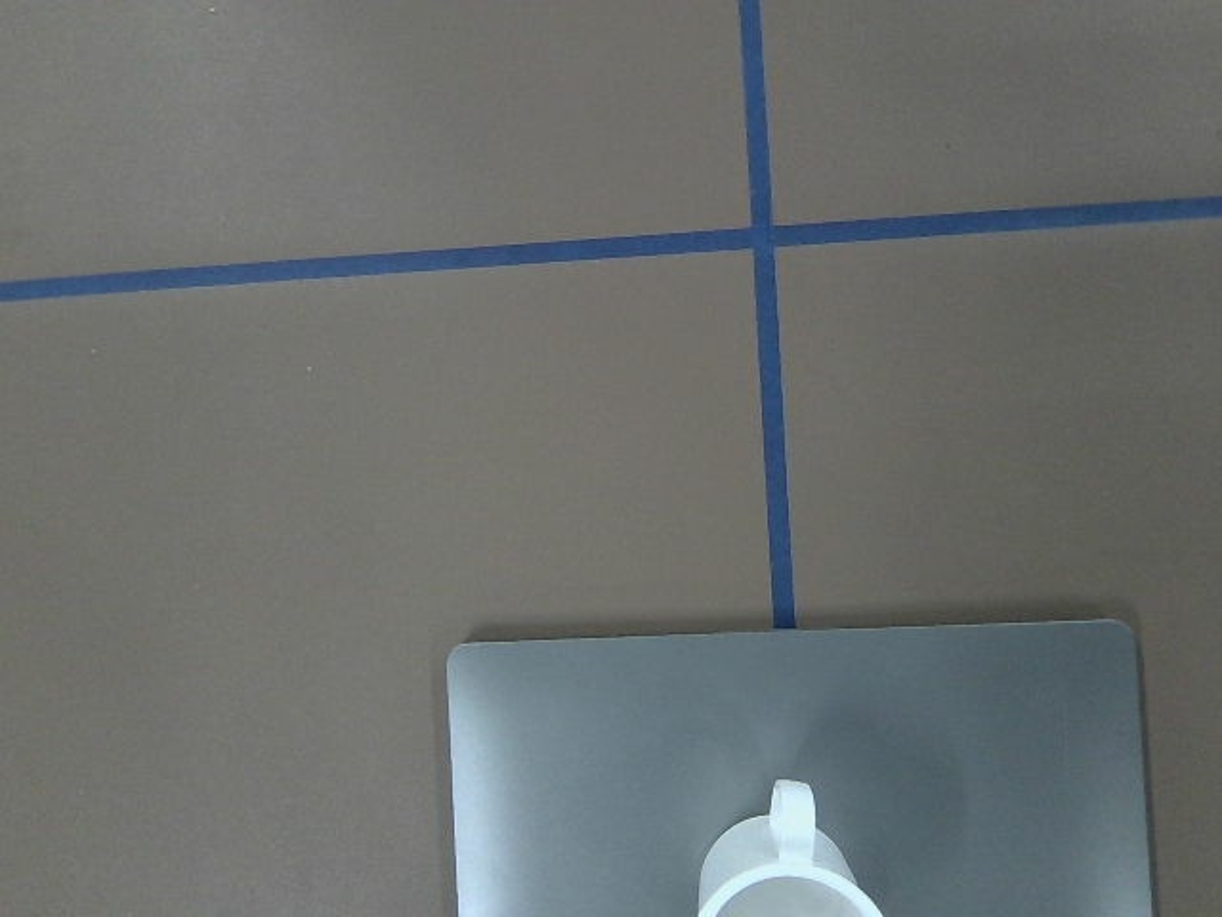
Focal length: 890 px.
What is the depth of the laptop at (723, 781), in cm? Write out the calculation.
True span ≈ 30.4 cm
Edges: (452, 791), (1147, 767)
Span in the image = √((1147 − 452)² + (791 − 767)²) = 695 px
Distance from the camera = focal length × true span ÷ span in the image = 890 × 30.4 ÷ 695 = 38.9 cm
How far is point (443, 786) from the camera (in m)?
0.417
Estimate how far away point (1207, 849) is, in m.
0.384
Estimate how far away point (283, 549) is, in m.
0.428
